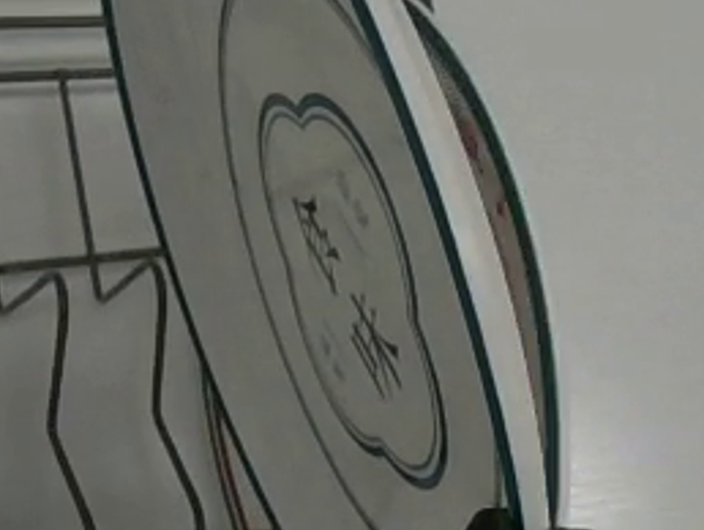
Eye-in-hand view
Ranking the point at column 252, row 233 and the point at column 170, row 512 by depth, the farther comes out as the point at column 170, row 512.
Ranking the point at column 238, row 105 and the point at column 115, row 266 by depth, the farther comes out as the point at column 115, row 266.
Between the point at column 113, row 277 and the point at column 252, row 233, the distance is 7.2 inches.
A string stretched from the point at column 170, row 512 to the point at column 238, row 105 would measure 8.4 inches.
Measured in 3D, the distance from the point at column 699, row 329 to the point at column 115, row 266 is 9.0 inches.
